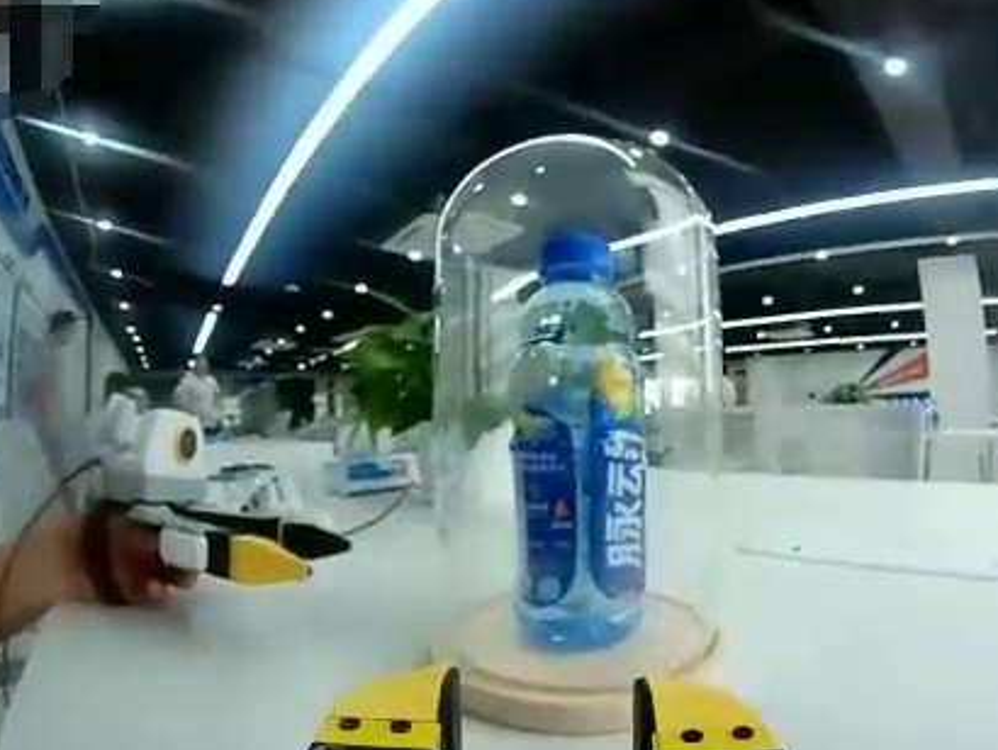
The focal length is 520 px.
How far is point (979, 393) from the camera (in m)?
3.45
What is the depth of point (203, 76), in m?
1.92
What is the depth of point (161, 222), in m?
3.25
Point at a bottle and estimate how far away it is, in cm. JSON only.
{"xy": [573, 385], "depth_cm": 23.5}
